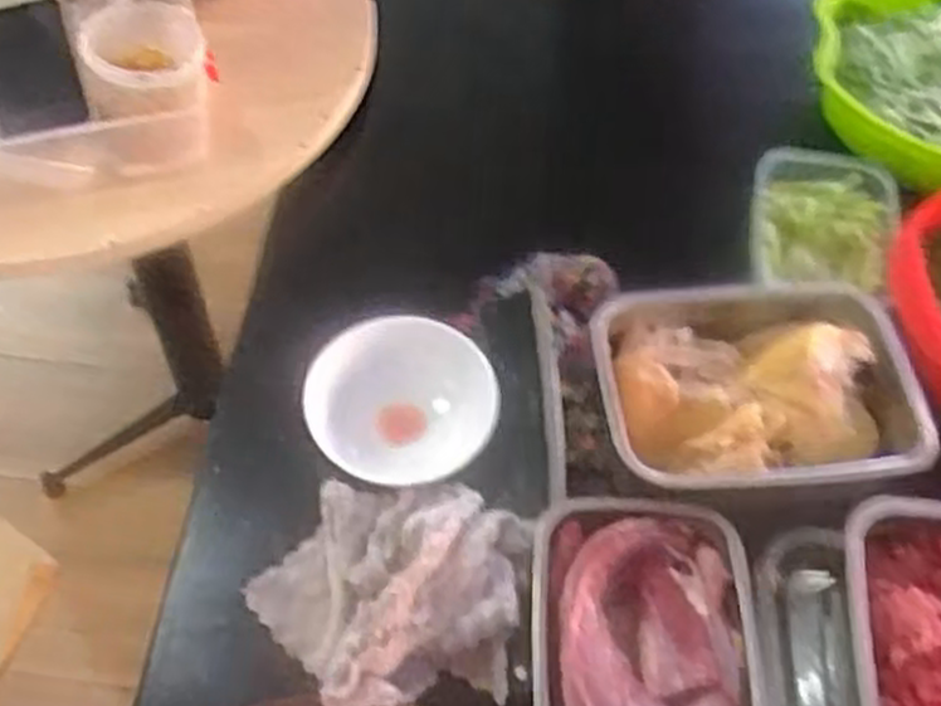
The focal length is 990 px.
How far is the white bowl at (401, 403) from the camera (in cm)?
73.3
